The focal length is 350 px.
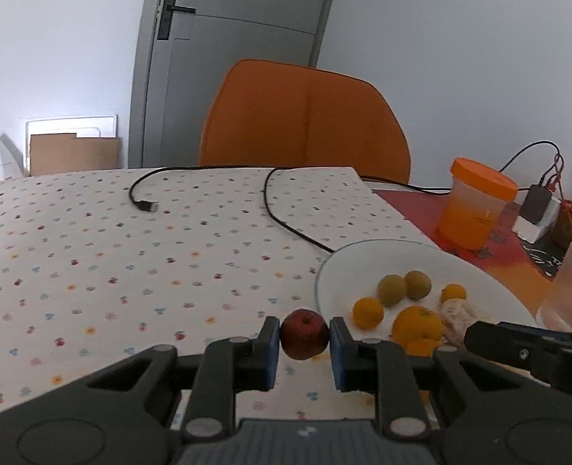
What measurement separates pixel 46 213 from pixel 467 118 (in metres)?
1.029

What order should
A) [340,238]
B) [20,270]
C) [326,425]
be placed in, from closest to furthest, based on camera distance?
[326,425], [20,270], [340,238]

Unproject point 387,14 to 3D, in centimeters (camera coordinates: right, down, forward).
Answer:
(38.1, -86.2, 113.3)

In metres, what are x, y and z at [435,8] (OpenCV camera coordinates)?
(0.487, -0.763, 0.919)

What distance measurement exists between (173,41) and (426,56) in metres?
1.052

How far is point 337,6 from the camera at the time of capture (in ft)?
4.670

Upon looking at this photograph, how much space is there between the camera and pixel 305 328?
5.36 inches

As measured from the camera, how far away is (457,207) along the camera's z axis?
0.431m

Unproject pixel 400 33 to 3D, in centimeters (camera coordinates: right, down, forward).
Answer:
(40.9, -74.2, 108.9)

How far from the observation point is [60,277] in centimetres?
24.6

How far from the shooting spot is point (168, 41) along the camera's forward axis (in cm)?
131.6

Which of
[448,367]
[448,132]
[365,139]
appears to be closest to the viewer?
[448,367]

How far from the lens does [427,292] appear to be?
0.976 feet

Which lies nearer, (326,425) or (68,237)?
(326,425)

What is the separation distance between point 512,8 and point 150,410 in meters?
1.101

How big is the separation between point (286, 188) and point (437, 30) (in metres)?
0.910

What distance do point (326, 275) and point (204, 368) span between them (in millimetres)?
185

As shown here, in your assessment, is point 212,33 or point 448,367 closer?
point 448,367

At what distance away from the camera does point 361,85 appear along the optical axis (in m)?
0.753

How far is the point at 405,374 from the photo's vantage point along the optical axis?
0.079m

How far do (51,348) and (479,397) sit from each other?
243 mm

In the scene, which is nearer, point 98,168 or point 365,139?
point 365,139

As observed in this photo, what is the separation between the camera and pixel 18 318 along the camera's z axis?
19.8 centimetres
